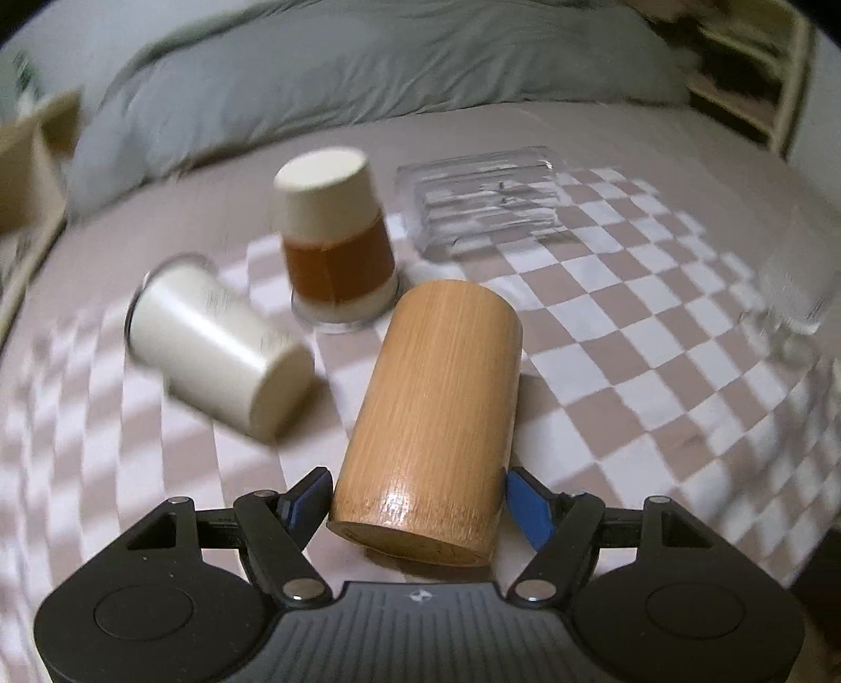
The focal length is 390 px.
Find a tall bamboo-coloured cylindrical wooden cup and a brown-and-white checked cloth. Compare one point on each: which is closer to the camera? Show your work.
Tall bamboo-coloured cylindrical wooden cup: pixel (437, 415), depth ≈ 14.3 cm
Brown-and-white checked cloth: pixel (604, 398), depth ≈ 22.4 cm
Compare the depths: 14.3 < 22.4
Closer: tall bamboo-coloured cylindrical wooden cup
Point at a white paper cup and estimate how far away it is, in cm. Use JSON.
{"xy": [219, 346], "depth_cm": 18.7}
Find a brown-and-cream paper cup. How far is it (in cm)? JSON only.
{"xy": [335, 246], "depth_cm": 21.8}
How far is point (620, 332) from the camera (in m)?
0.25
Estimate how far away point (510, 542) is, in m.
0.18
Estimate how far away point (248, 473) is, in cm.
20.5
